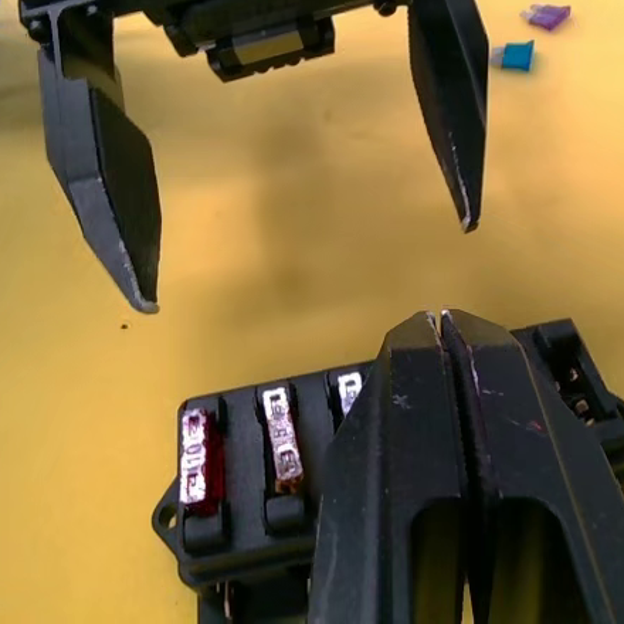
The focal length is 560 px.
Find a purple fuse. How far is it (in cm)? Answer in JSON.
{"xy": [549, 17], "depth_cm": 24.7}
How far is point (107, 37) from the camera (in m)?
0.132
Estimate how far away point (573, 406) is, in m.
0.118
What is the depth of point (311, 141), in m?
0.204
